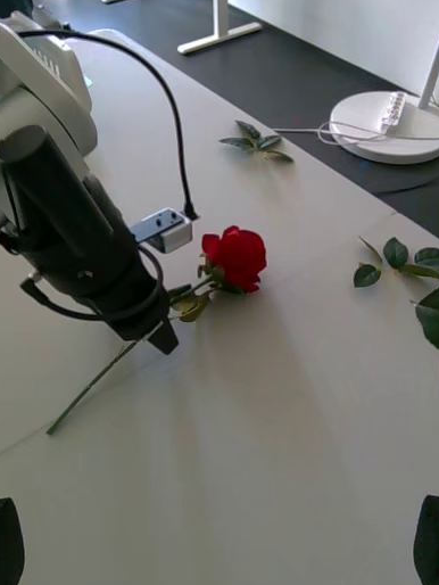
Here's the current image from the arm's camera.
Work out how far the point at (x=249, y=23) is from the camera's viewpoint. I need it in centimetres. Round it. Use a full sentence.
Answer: The camera sees the point at (x=249, y=23) at a depth of 287 centimetres.
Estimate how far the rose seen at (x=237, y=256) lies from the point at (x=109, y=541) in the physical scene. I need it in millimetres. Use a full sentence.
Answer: The point at (x=109, y=541) and the rose seen at (x=237, y=256) sit about 306 millimetres from each other.
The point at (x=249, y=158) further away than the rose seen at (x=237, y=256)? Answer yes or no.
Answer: Yes.
